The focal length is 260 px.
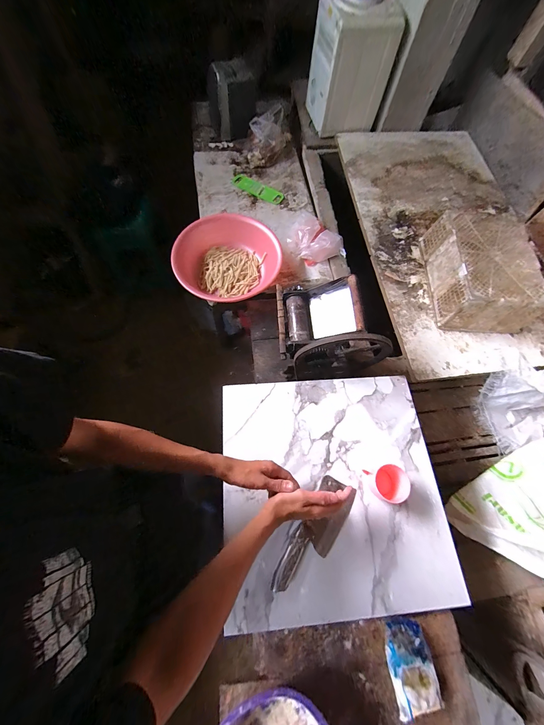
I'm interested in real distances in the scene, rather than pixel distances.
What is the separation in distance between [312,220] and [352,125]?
28.85 inches

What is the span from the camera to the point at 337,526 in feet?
1.92

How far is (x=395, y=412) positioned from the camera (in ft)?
2.27

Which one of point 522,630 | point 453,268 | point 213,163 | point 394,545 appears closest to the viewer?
point 394,545

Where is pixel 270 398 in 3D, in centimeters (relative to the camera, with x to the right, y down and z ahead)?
(-0.5, 9.3, 68.4)

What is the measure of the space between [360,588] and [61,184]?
1.60m

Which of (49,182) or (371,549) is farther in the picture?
(49,182)

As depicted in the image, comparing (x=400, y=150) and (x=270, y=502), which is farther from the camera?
(x=400, y=150)

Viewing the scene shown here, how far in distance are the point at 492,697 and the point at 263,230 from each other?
217.0cm

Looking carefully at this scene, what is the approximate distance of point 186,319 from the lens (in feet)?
5.32

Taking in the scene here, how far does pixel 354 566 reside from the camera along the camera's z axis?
55.4 cm

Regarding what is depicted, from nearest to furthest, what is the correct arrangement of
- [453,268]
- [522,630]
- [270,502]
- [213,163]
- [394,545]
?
[270,502], [394,545], [522,630], [453,268], [213,163]

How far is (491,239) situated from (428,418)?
74.2 centimetres

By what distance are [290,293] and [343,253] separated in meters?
0.53

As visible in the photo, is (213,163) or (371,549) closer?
(371,549)

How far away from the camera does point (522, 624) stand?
70.8cm

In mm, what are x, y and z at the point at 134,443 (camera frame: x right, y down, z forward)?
(-224, 132, 432)

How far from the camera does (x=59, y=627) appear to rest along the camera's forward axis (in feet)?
0.69

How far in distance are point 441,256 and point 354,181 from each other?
0.64 meters

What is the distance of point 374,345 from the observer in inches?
27.46

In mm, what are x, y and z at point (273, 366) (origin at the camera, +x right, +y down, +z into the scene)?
(5, 16, 955)

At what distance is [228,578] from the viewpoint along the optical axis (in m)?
0.39

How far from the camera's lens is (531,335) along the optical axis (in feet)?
3.47
